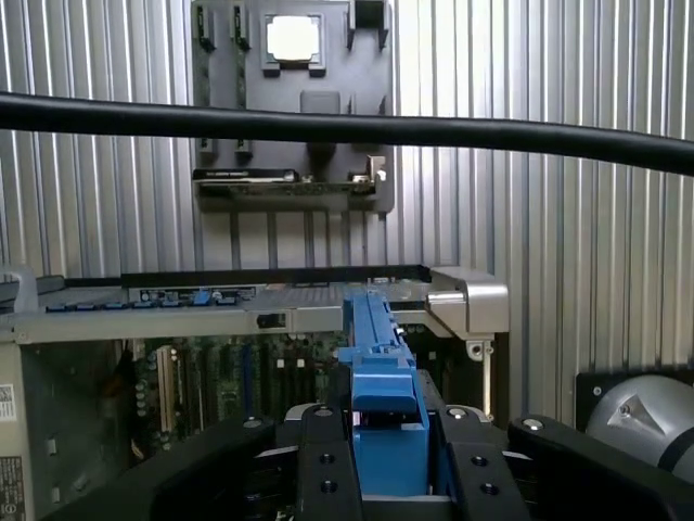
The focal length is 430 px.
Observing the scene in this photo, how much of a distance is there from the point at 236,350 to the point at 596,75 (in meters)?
0.492

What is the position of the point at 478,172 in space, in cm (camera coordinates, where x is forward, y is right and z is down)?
(46.5, 14.4, -10.2)

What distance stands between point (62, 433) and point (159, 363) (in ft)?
0.369

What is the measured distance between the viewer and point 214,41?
42.8 cm

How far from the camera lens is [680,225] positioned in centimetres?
48.2

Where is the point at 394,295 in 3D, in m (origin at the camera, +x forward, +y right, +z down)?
(0.335, 0.037, 0.024)

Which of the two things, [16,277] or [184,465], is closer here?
[184,465]

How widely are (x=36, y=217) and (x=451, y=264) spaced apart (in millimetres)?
440

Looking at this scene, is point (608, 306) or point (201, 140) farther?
point (608, 306)

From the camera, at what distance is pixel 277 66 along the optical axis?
426mm

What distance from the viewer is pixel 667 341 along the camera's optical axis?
0.496 meters

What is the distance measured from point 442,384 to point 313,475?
0.405m

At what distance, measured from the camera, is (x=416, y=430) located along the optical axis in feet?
0.361

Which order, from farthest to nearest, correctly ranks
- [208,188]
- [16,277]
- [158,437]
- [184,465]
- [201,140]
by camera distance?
[158,437], [201,140], [208,188], [16,277], [184,465]

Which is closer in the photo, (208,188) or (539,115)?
(208,188)

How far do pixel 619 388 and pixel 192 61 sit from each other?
1.900 feet

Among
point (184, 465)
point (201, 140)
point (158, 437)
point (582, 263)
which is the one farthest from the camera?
point (582, 263)

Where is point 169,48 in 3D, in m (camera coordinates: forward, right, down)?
(0.434, -0.182, -0.223)

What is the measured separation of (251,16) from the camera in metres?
0.427

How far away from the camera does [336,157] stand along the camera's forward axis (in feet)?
1.475

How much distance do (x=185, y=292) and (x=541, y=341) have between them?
15.54 inches

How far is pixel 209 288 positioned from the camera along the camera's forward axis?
1.437ft

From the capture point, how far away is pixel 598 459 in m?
0.088
